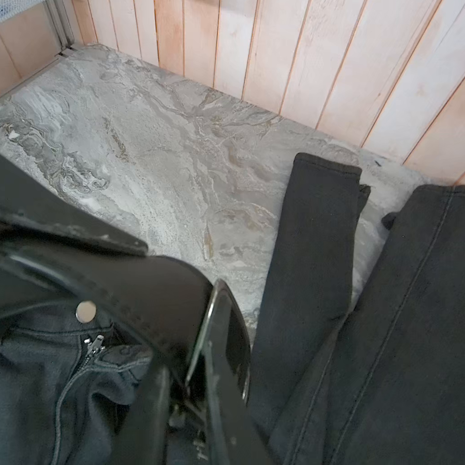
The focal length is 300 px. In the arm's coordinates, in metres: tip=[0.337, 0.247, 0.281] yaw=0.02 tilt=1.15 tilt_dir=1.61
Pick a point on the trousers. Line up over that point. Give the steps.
Trousers: pixel (375, 380)
Going straight down, the gripper lands at: (192, 363)
Gap right in the picture ≈ 0.173 m
Gap up in the picture ≈ 0.036 m, after correcting for the viewing angle (in raw pixels, the point is below the landing spot)
Picture right, in the arm's axes = (cos(yaw), sin(yaw)) = (cos(0.02), sin(0.02)) = (1.000, 0.020)
Picture up, in the arm's axes = (-sin(yaw), cos(yaw)) = (-0.020, 1.000)
Move = gap right · picture right + gap up · picture up = 0.173 · (1.000, 0.020) + 0.036 · (-0.020, 1.000) = (0.172, 0.039) m
New position = tip + move = (0.337, 0.247) + (0.172, 0.039) = (0.509, 0.286) m
Length of the move = √(0.172² + 0.039²) = 0.176 m
Lined up to begin with (within 0.02 m)? 0.176 ≥ 0.02, so no
